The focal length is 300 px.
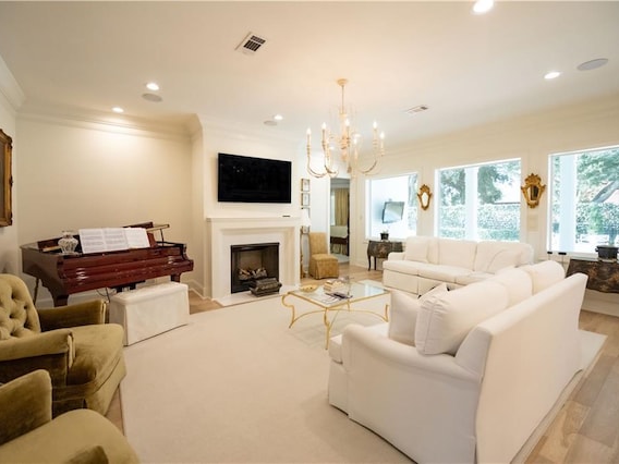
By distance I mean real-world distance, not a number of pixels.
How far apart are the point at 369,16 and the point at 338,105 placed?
1806mm

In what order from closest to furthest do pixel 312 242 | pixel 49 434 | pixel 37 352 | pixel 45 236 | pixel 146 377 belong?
1. pixel 49 434
2. pixel 37 352
3. pixel 146 377
4. pixel 45 236
5. pixel 312 242

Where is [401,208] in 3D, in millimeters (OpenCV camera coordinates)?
(2101, -533, 6780)

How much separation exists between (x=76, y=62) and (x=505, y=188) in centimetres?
602

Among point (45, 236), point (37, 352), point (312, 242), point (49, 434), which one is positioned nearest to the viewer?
point (49, 434)

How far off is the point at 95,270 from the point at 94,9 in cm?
218

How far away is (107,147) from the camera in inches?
176

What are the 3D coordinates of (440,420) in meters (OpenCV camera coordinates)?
(0.65, 0.93, 1.47)

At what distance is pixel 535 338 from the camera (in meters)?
1.72

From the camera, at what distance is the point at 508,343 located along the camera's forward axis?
4.73 feet

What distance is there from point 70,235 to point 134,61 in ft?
6.38

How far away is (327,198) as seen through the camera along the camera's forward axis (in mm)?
6954

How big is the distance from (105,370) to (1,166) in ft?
9.31

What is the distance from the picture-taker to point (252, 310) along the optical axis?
4104 millimetres

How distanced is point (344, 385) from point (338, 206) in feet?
24.7

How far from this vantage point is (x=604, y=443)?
68.7 inches

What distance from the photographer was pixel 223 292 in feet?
15.5

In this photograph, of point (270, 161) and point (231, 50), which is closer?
point (231, 50)

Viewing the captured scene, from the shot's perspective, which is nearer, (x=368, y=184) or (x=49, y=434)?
(x=49, y=434)

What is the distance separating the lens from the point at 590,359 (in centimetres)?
272

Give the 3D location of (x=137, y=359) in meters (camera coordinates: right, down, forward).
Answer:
(-1.57, 1.17, 2.75)

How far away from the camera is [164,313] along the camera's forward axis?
334 centimetres

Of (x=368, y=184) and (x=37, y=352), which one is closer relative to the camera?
(x=37, y=352)
